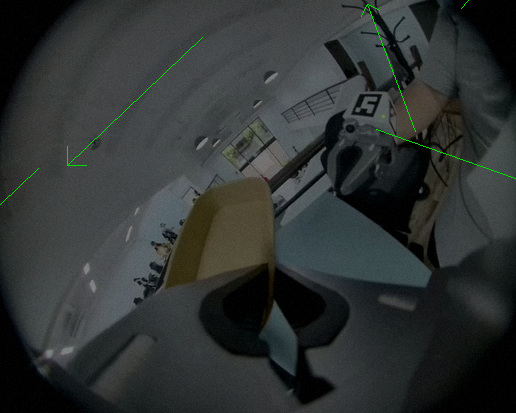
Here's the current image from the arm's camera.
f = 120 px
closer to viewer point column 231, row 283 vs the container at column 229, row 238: point column 231, row 283
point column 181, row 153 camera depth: 445.8 cm
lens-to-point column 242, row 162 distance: 632.7 cm
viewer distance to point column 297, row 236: 69.6 cm
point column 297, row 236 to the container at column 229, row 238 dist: 60.1 cm
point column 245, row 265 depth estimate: 14.3 cm
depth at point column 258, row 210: 17.4 cm
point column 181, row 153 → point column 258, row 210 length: 598.6 cm
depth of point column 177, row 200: 444.5 cm
